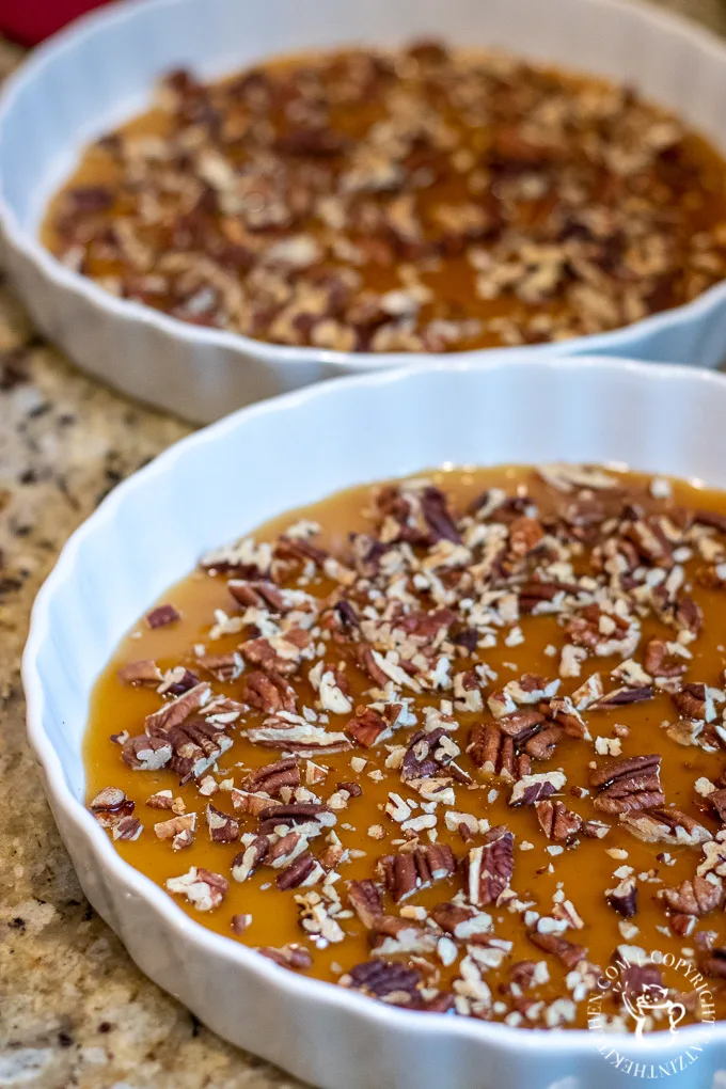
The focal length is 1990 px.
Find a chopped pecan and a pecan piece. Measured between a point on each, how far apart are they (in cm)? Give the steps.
Chopped pecan: pixel (296, 736), depth ≈ 52.2 cm
Pecan piece: pixel (665, 826), depth ≈ 49.5 cm
Offset in the image plane ≈ 9.5 cm
Depth offset = 52.2 − 49.5 = 2.7 cm
Total distance = √(offset in the image plane² + depth offset²) = √(9.5² + 2.7²) = 9.9 cm
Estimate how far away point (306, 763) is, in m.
0.516
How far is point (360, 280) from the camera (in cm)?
68.9
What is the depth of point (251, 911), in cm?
48.4
